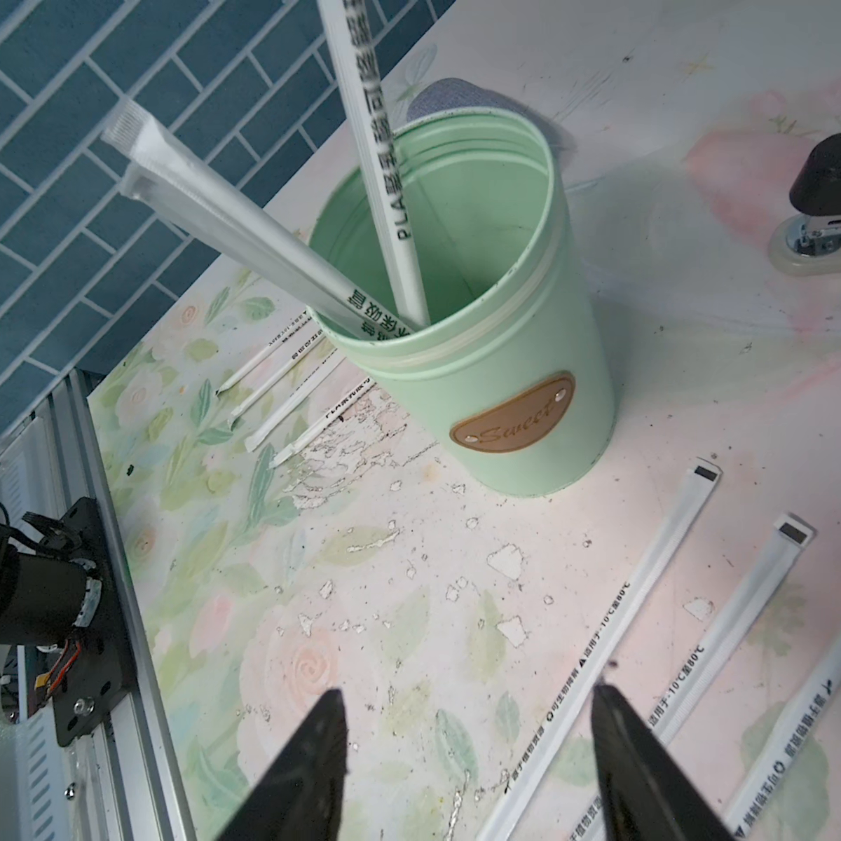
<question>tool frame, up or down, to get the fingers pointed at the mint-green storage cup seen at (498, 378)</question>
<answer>Up.</answer>
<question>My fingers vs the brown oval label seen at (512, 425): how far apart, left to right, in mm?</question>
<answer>24 millimetres right.</answer>
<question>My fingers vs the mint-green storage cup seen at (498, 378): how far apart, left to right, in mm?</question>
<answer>15 millimetres right.</answer>
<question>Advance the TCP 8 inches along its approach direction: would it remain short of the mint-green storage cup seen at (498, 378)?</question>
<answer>Nope.</answer>
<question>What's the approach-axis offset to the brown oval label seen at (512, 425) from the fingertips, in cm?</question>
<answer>12.8 centimetres.</answer>
